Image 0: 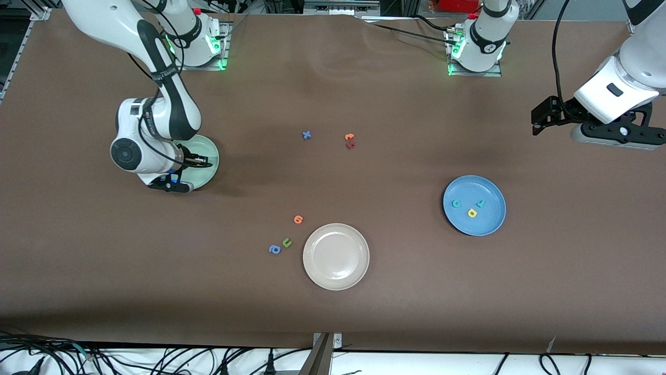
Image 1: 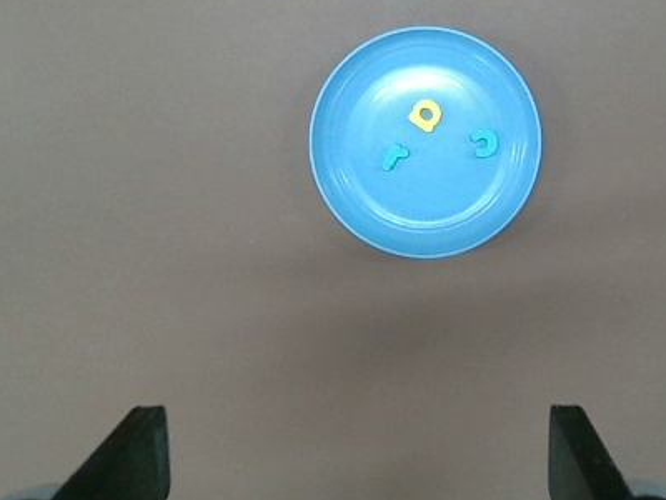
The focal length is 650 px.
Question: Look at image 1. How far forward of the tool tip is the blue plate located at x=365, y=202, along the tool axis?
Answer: About 41.0 cm.

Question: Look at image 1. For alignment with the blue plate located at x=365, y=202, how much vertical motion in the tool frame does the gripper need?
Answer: 0.3 cm up relative to the gripper axis.

